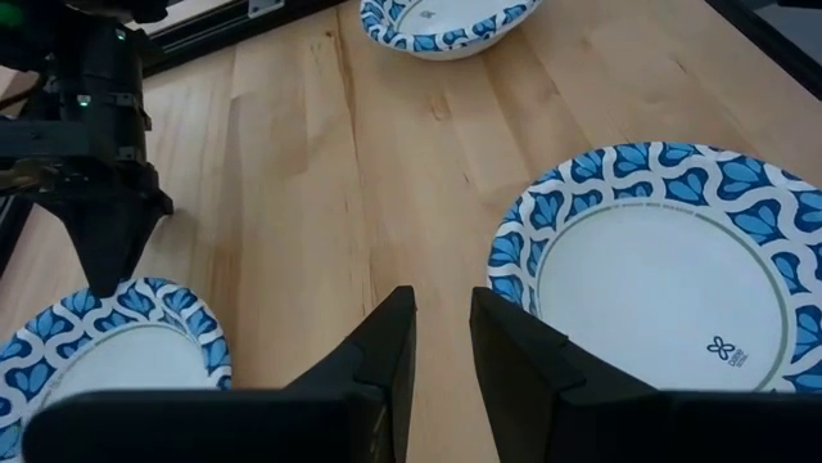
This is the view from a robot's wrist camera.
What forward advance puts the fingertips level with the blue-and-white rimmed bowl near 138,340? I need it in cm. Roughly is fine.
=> About 18 cm.
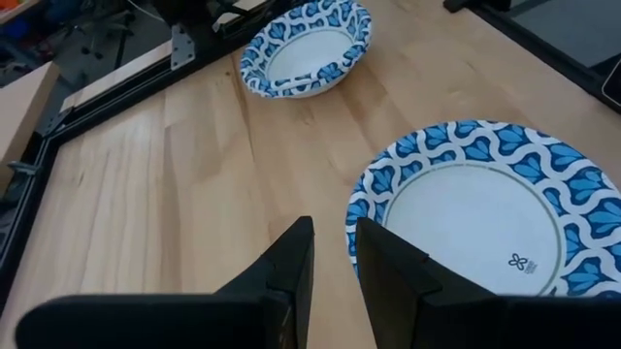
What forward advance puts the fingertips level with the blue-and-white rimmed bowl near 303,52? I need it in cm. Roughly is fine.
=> About 41 cm.
